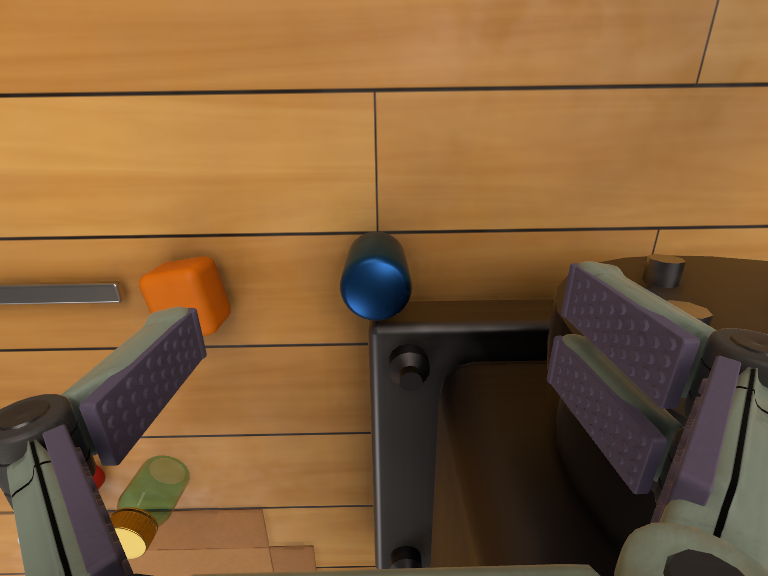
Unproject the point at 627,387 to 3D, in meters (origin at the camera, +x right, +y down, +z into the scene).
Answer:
(0.066, 0.027, 0.104)

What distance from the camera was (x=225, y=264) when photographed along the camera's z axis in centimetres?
31.1

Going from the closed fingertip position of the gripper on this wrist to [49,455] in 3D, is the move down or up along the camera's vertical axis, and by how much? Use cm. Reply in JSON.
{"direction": "down", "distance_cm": 1.7}

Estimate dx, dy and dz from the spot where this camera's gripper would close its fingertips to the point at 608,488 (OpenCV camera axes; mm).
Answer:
(89, 65, 20)

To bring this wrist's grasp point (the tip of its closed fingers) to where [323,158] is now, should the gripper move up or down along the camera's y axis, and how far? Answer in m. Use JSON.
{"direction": "up", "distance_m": 0.108}

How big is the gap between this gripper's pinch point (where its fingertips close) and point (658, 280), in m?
0.154

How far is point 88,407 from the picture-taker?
82mm

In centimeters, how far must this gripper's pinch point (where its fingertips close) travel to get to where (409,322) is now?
15.5

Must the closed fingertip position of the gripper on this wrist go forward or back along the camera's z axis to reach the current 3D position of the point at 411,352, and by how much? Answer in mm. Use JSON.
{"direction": "forward", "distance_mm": 142}

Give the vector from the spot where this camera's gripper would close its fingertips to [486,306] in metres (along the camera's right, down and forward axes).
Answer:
(0.082, 0.001, 0.176)

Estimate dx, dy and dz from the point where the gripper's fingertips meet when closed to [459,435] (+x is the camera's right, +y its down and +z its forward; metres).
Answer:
(0.044, 0.071, 0.090)

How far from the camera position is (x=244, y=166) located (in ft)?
0.927

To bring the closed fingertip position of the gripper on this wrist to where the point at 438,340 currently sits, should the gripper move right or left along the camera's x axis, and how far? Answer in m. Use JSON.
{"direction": "right", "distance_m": 0.041}

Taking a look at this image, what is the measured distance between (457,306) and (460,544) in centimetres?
16.0

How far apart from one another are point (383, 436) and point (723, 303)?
23.8 centimetres

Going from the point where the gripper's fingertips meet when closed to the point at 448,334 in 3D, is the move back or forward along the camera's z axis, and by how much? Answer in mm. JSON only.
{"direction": "forward", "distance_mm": 151}

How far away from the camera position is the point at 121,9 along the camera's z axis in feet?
0.806

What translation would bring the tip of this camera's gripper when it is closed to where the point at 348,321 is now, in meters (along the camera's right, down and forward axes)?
(-0.030, 0.015, 0.201)

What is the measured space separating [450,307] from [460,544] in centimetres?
15.8

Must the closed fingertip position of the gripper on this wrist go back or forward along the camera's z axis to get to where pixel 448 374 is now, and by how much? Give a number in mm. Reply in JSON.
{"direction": "forward", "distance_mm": 144}
